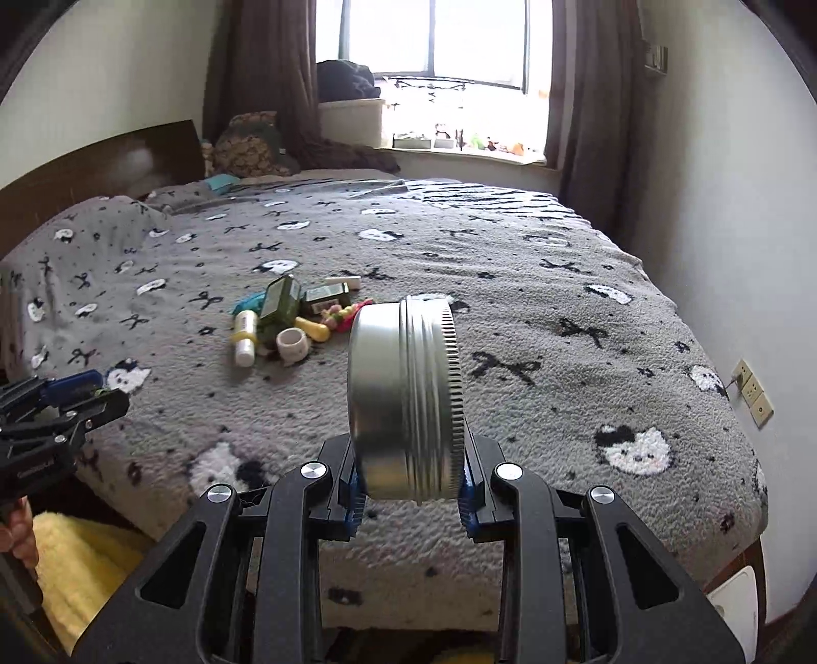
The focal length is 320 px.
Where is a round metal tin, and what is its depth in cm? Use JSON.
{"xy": [403, 399], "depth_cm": 7.8}
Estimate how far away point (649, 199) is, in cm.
121.8
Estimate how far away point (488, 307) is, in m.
0.438
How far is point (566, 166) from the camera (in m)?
1.373
